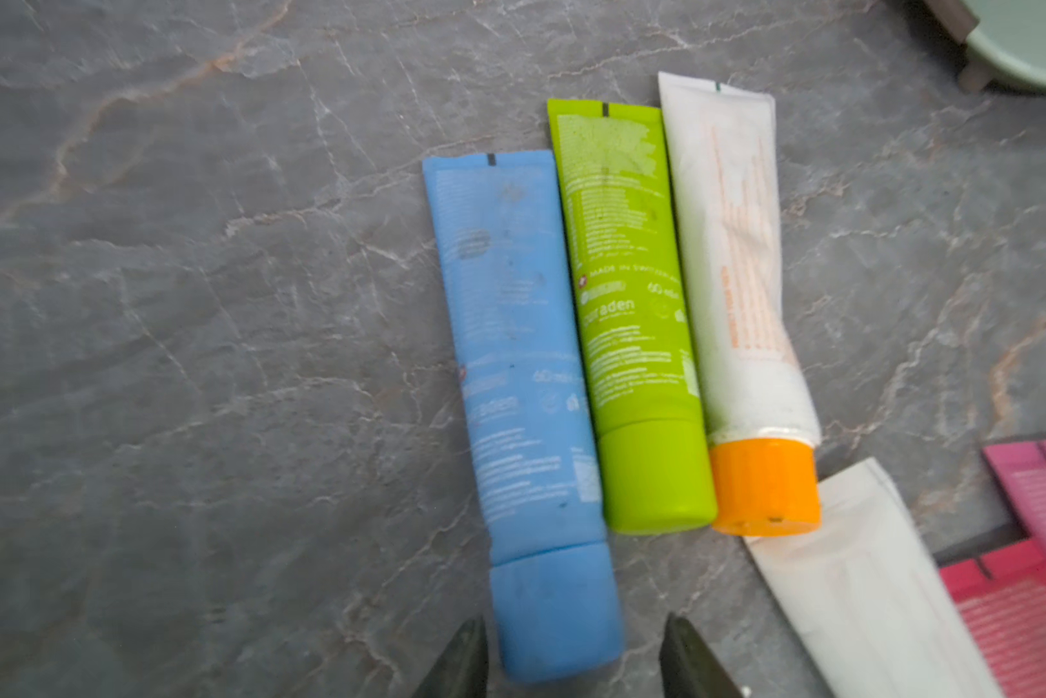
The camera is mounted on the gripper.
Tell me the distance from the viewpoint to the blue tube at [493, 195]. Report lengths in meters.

The depth is 0.141 meters.

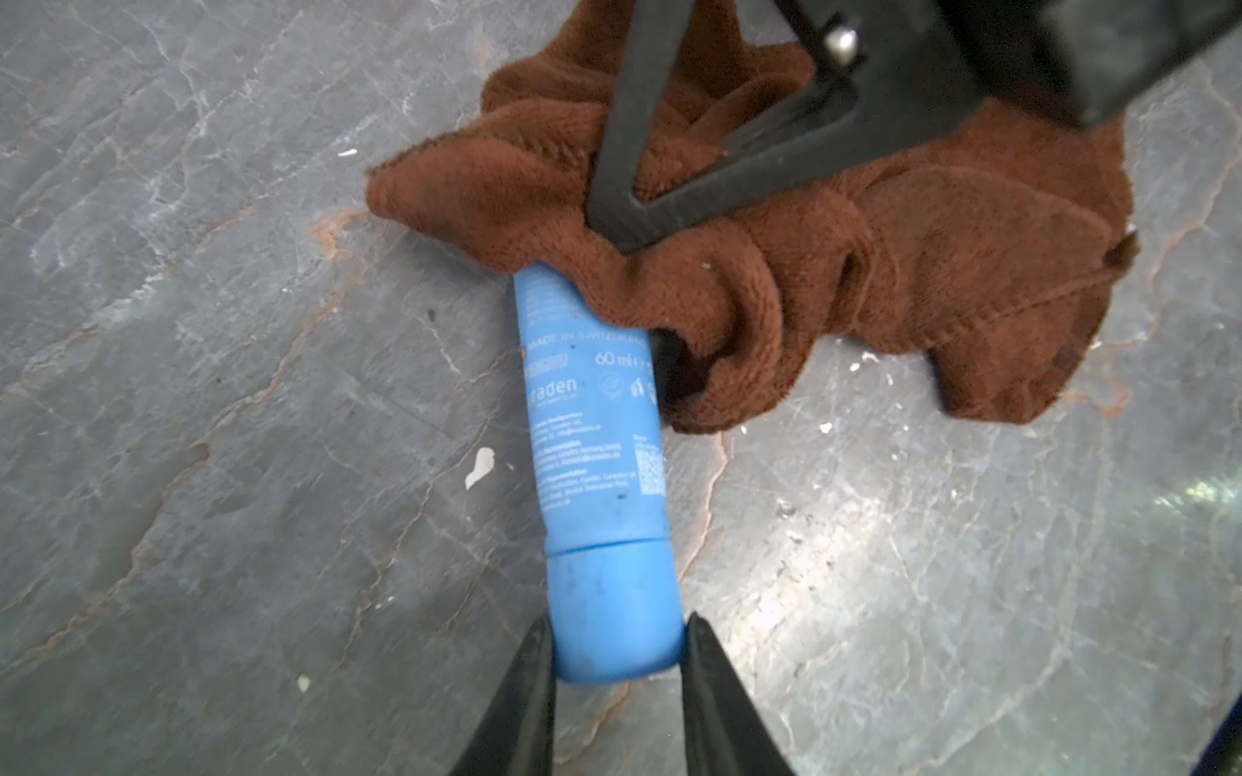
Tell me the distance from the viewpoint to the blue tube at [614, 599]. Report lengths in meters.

The depth is 0.083 meters.

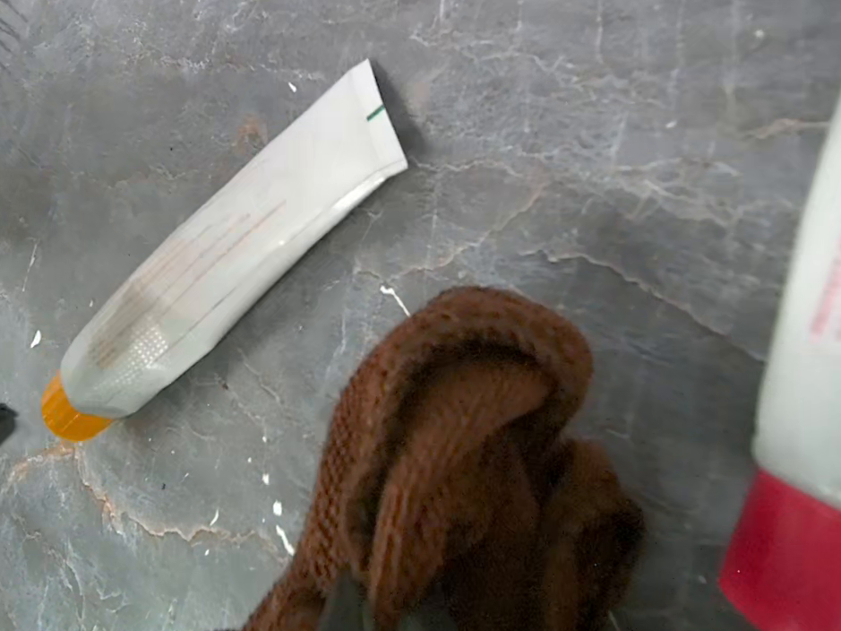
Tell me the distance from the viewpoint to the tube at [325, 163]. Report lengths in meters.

The depth is 0.187 meters.

